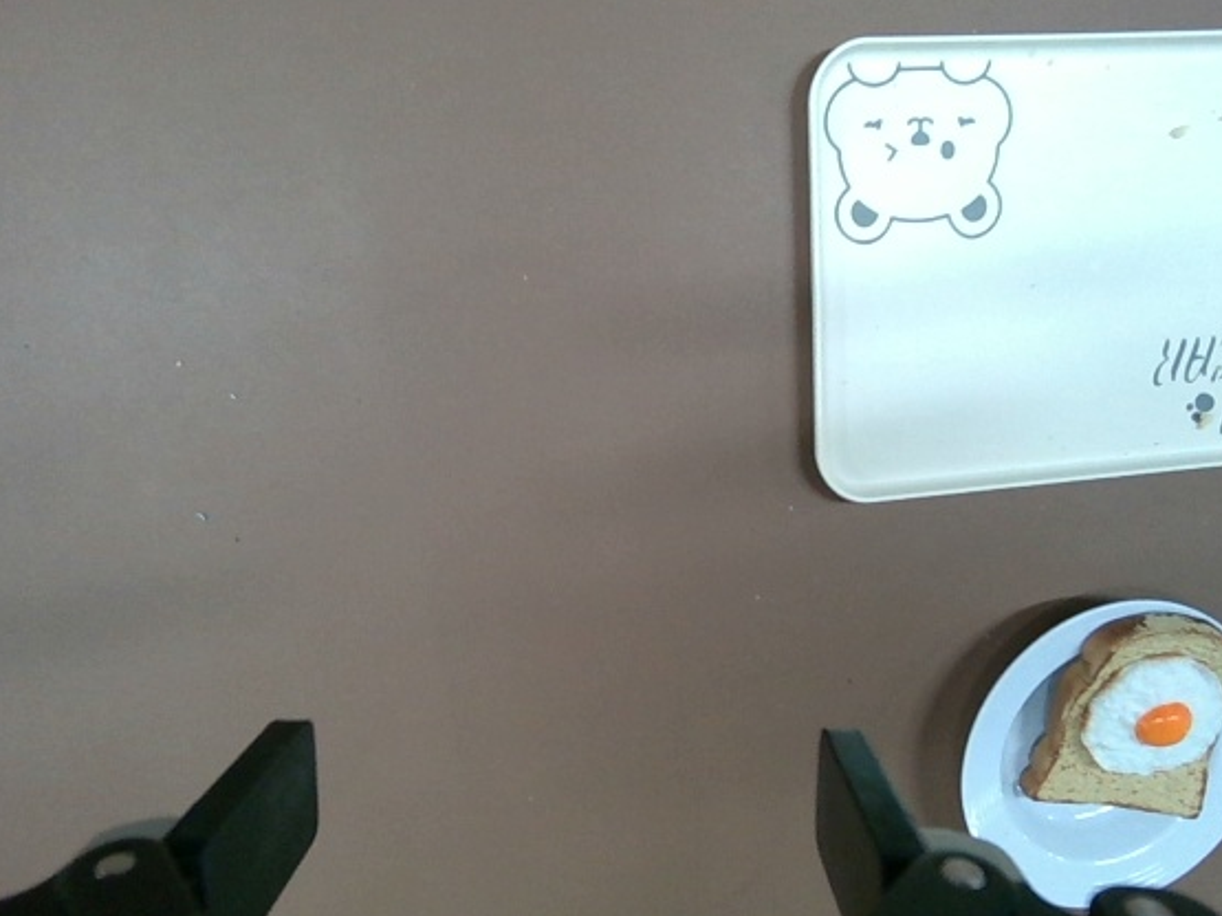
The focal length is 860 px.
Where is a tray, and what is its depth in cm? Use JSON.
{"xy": [1068, 223], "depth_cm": 51.8}
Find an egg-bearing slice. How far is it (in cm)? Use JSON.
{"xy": [1157, 716], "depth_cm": 53.0}
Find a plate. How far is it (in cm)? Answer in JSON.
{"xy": [1073, 851], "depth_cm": 57.8}
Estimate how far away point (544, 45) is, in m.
0.459
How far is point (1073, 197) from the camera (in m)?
0.515
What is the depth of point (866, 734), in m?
0.566
